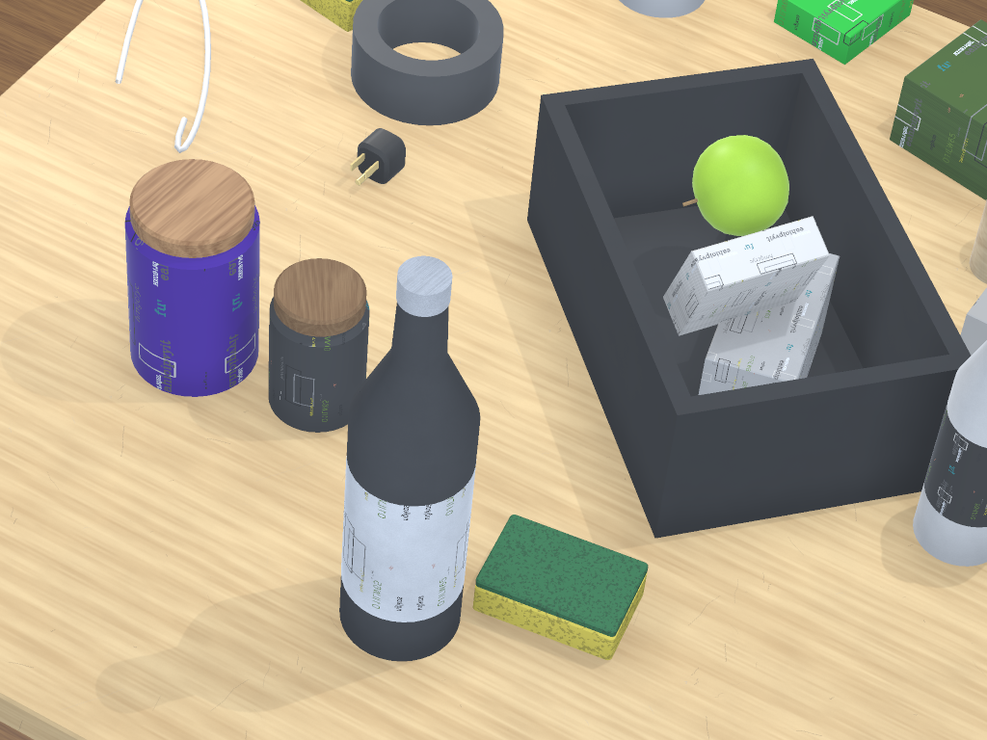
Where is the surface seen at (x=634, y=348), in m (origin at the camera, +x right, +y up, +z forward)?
(0.090, 0.014, 1.717)

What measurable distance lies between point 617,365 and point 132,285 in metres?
0.320

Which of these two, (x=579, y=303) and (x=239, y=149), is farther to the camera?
(x=239, y=149)

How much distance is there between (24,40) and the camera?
3.235 m

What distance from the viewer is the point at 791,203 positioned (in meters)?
1.937

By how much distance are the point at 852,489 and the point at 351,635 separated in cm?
34.8

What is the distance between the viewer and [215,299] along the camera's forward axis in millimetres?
1722

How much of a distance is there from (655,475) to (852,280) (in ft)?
0.761

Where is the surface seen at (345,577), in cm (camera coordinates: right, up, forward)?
(-9.0, -12.6, 163.5)

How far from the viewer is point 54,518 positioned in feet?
5.627

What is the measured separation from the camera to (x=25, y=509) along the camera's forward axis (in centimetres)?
171.9

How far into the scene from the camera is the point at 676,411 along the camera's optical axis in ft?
5.422

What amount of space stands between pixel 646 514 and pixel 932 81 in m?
0.435

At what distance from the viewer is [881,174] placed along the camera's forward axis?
1990mm

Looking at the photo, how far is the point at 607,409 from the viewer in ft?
5.909

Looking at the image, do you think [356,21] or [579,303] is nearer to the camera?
[579,303]

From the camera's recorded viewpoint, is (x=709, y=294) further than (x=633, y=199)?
No
